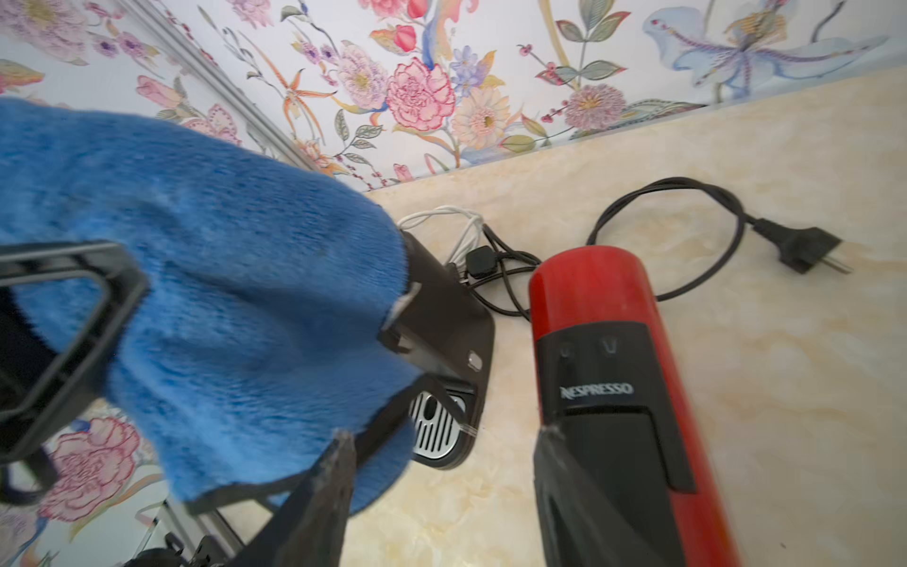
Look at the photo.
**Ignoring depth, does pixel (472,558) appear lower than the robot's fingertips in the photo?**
Yes

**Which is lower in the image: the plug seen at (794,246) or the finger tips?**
The finger tips

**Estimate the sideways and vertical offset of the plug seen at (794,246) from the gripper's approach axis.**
Right: 12.4 in; down: 0.8 in

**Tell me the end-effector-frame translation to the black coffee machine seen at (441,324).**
Left: 0.2 in; down: 4.2 in; forward: 8.4 in

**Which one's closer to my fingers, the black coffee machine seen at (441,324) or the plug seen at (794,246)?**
The black coffee machine

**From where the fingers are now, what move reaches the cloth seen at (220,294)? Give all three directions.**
Left: 2.8 in; up: 1.5 in; forward: 0.9 in

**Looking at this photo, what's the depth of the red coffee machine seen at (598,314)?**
7.1 in

